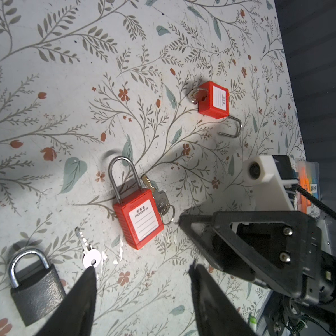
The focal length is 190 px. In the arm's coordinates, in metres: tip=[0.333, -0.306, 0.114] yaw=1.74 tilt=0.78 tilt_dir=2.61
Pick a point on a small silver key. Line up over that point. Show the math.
Small silver key: pixel (88, 252)
Going straight down, the gripper lands at: (84, 236)
Offset right in the image ≈ 0.005 m
Offset up in the image ≈ -0.015 m
Image right, in the arm's axes = (cos(yaw), sin(yaw)) = (cos(1.74), sin(1.74)) = (-0.168, 0.986)
Image up, in the arm's axes = (-sin(yaw), cos(yaw)) = (-0.986, -0.168)
Move = offset right · image right + offset up · image up = 0.005 · (-0.168, 0.986) + (-0.015) · (-0.986, -0.168) = (0.014, 0.007) m
Goal = tip + move = (0.333, -0.306) + (0.014, 0.007) = (0.347, -0.299) m
Length of the move = √(0.014² + 0.007²) = 0.016 m
Lined up already (within 0.02 m)? 0.016 < 0.02, so yes
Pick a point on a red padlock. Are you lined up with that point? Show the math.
Red padlock: pixel (140, 223)
Going straight down, the gripper lands at: (84, 236)
Offset right in the image ≈ 0.049 m
Offset up in the image ≈ 0.010 m
Image right, in the arm's axes = (cos(yaw), sin(yaw)) = (cos(1.74), sin(1.74)) = (-0.168, 0.986)
Image up, in the arm's axes = (-sin(yaw), cos(yaw)) = (-0.986, -0.168)
Move = offset right · image right + offset up · image up = 0.049 · (-0.168, 0.986) + 0.010 · (-0.986, -0.168) = (-0.018, 0.047) m
Goal = tip + move = (0.333, -0.306) + (-0.018, 0.047) = (0.315, -0.259) m
Length of the move = √((-0.018)² + 0.047²) = 0.050 m
Lined up (within 0.02 m)? 0.050 ≥ 0.02, so no
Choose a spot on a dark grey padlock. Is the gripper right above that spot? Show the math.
Dark grey padlock: pixel (36, 287)
Going straight down, the gripper lands at: (84, 236)
Offset right in the image ≈ -0.039 m
Offset up in the image ≈ -0.029 m
Image right, in the arm's axes = (cos(yaw), sin(yaw)) = (cos(1.74), sin(1.74)) = (-0.168, 0.986)
Image up, in the arm's axes = (-sin(yaw), cos(yaw)) = (-0.986, -0.168)
Move = offset right · image right + offset up · image up = -0.039 · (-0.168, 0.986) + (-0.029) · (-0.986, -0.168) = (0.035, -0.034) m
Goal = tip + move = (0.333, -0.306) + (0.035, -0.034) = (0.368, -0.340) m
Length of the move = √(0.035² + (-0.034)²) = 0.049 m
Lined up (within 0.02 m)? 0.049 ≥ 0.02, so no
